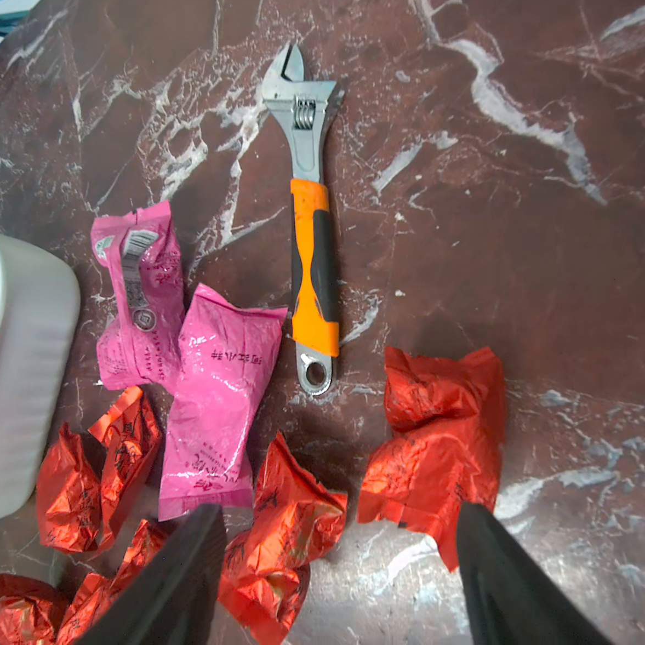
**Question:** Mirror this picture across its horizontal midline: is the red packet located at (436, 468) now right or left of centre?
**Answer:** right

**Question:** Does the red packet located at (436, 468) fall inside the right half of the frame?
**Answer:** yes

